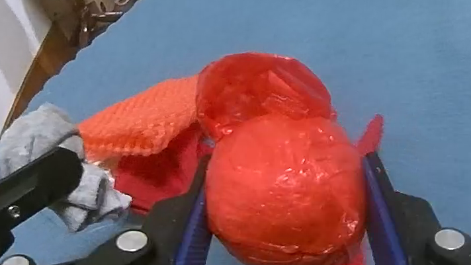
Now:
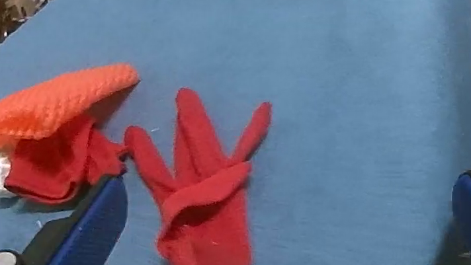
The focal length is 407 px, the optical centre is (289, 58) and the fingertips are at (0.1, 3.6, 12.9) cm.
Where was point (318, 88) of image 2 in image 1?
[426, 98]
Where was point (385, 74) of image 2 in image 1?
out of view
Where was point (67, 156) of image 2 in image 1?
[175, 169]
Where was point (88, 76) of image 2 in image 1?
[192, 88]
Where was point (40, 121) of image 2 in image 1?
[149, 139]
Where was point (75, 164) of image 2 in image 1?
[183, 178]
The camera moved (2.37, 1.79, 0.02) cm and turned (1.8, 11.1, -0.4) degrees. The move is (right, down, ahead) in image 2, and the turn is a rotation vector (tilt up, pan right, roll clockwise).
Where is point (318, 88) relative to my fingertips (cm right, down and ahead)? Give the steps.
In image 1: (426, 98)
Lens distortion: too large to triangulate
Depth: about 30.8 cm
Right of the camera = (x - centre x) * depth / focal length = (318 - 289) * 30.8 / 407 = 2.2 cm
Down from the camera = (y - centre y) * depth / focal length = (88 - 58) * 30.8 / 407 = 2.3 cm
Offset = (right, down, depth) - fingertips = (2.2, 2.3, 30.8) - (0.1, 3.6, 12.9) = (2.1, -1.3, 17.9) cm
Would the fingertips close on that exact spot? no
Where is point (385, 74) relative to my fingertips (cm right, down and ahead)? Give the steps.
In image 1: out of view, so can't triangulate
Depth: about 30.8 cm
Right of the camera = (x - centre x) * depth / focal length = (385 - 289) * 30.8 / 407 = 7.3 cm
Down from the camera = (y - centre y) * depth / focal length = (74 - 58) * 30.8 / 407 = 1.2 cm
Offset = (right, down, depth) - fingertips = (7.3, 1.2, 30.8) - (0.1, 3.6, 12.9) = (7.2, -2.4, 17.9) cm
Would the fingertips close on that exact spot? no
